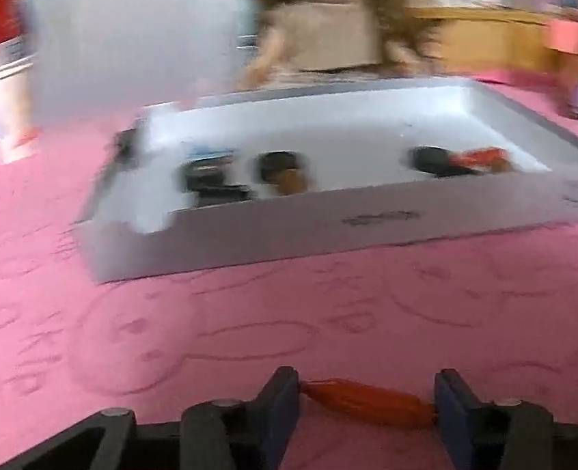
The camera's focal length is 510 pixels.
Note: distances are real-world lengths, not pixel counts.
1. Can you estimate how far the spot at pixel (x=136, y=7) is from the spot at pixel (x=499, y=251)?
17 in
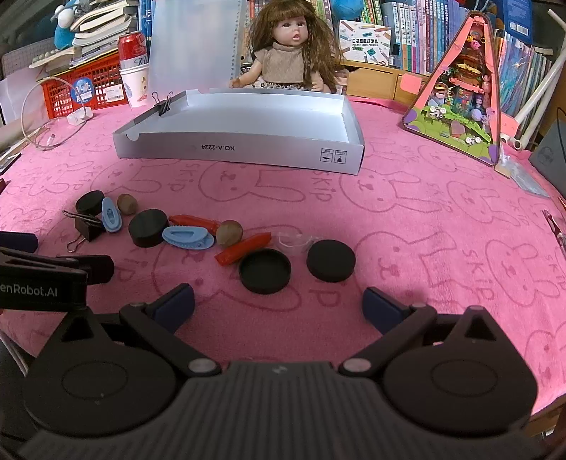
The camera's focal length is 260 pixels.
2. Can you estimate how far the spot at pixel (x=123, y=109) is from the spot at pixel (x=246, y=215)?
21 in
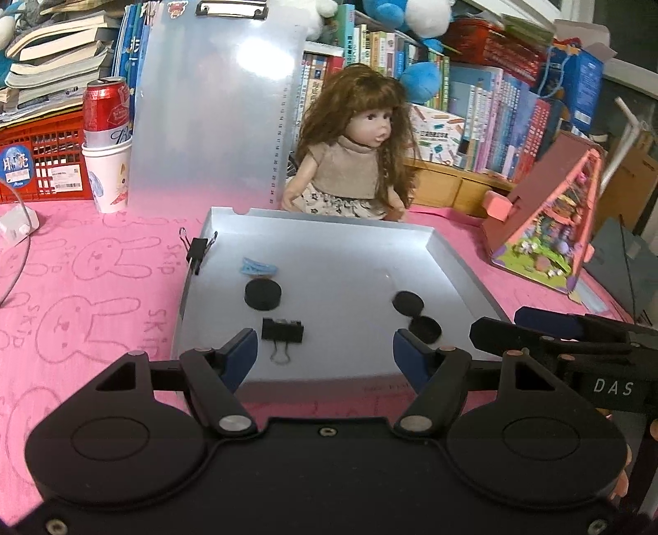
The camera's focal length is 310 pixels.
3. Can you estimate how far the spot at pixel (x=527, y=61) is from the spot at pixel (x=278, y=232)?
25 in
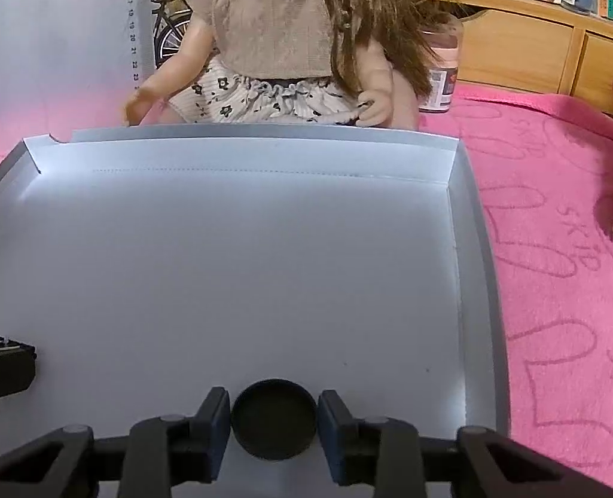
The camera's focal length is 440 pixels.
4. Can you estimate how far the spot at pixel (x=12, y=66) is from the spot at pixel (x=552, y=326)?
17 in
